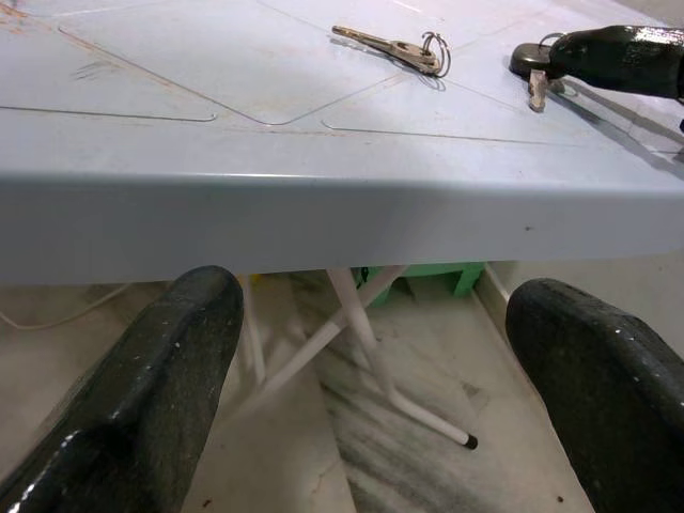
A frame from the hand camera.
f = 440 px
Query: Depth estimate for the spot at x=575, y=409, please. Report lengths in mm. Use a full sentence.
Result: The spot at x=575, y=409 lies at roughly 77 millimetres from the camera.
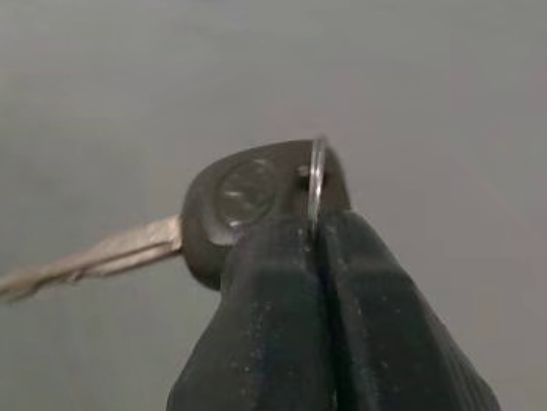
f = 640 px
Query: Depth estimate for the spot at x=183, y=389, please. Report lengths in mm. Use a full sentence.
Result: The spot at x=183, y=389 lies at roughly 64 millimetres from the camera.
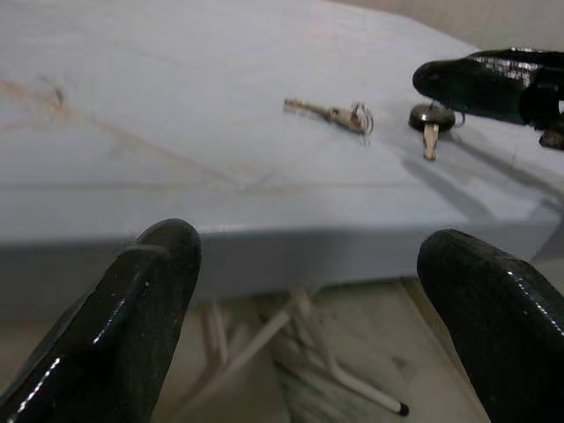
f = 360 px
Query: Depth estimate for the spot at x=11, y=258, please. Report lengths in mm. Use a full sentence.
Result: The spot at x=11, y=258 lies at roughly 122 millimetres from the camera.
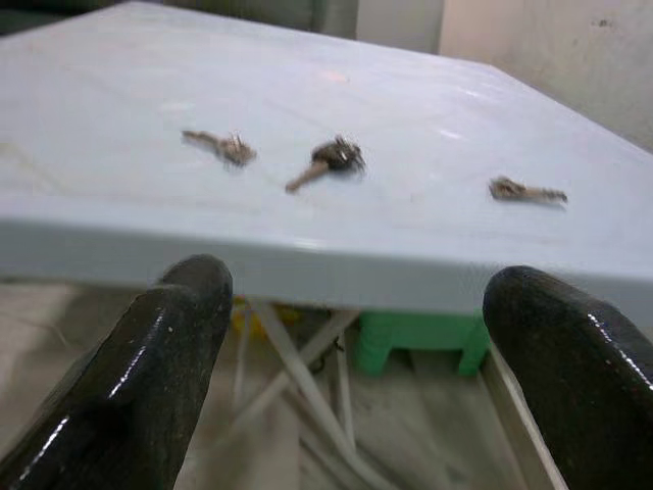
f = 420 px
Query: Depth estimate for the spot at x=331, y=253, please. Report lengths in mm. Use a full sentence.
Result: The spot at x=331, y=253 lies at roughly 233 millimetres from the camera.
